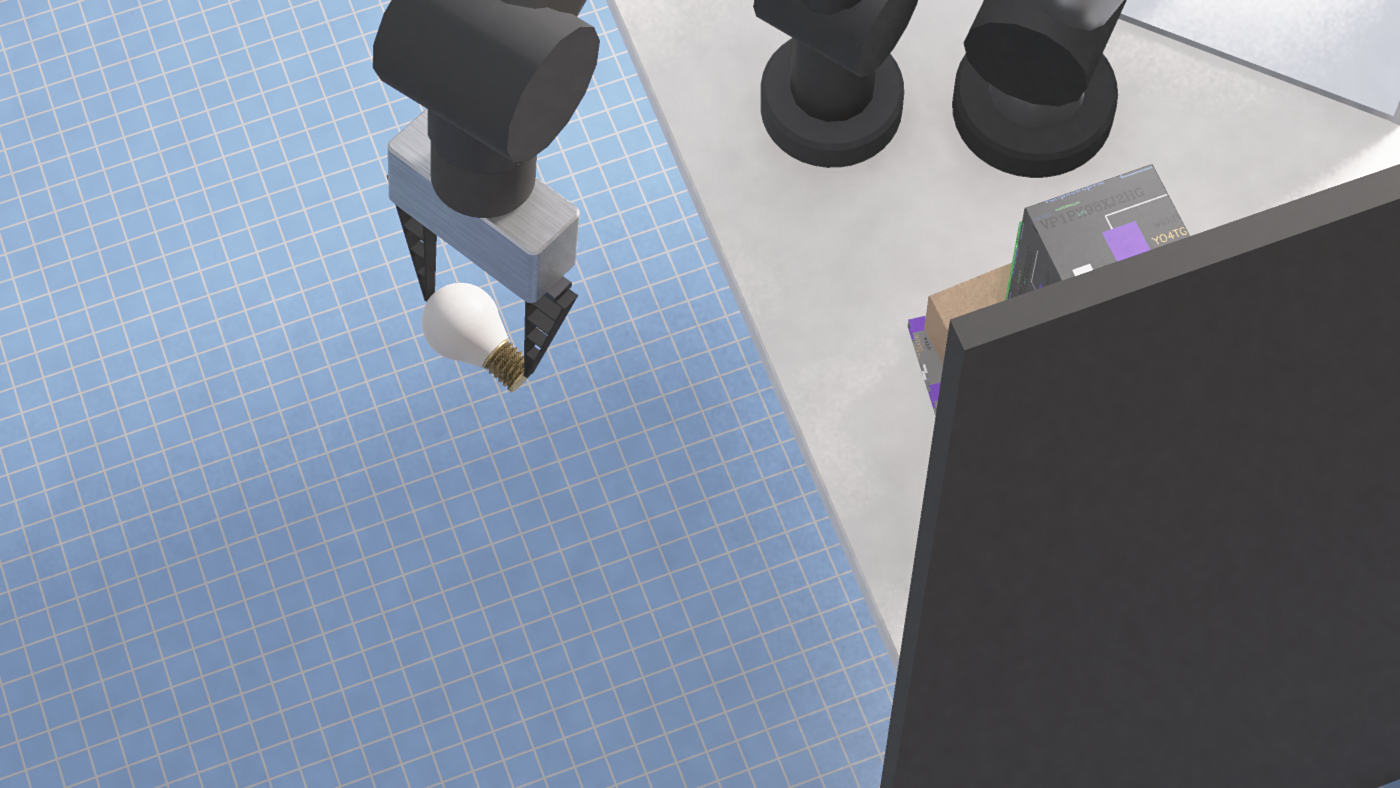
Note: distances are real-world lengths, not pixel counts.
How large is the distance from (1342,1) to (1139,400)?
752 mm

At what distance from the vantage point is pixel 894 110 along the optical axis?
2.20 metres

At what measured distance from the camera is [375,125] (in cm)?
322.3

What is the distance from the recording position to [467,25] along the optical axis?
1.52 meters

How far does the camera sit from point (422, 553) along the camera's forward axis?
2990 millimetres

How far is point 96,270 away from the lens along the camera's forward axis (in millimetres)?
3145

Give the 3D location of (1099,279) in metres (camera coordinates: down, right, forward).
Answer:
(-0.062, 0.218, 1.505)

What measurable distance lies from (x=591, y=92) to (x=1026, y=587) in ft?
4.88

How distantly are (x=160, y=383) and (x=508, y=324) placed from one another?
393 mm

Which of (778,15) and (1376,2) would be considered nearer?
(778,15)

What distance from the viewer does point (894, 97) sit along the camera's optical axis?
220.7cm

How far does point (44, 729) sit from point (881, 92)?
124.1cm

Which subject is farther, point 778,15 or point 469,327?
point 778,15

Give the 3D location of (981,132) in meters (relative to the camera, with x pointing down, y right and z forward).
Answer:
(-0.207, 0.223, 2.192)

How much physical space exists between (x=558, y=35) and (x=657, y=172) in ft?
5.48

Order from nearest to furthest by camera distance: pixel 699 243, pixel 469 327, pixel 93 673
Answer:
1. pixel 469 327
2. pixel 93 673
3. pixel 699 243

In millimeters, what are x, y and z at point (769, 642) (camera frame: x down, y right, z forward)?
(264, 74, 2941)

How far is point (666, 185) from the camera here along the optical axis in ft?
10.44

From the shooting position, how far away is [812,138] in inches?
86.28

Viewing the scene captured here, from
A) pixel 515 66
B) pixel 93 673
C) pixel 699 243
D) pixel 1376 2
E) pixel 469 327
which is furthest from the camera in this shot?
pixel 699 243

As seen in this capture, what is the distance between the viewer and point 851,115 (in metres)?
2.20

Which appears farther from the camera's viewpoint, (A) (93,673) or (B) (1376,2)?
(A) (93,673)

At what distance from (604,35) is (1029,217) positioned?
1.43m
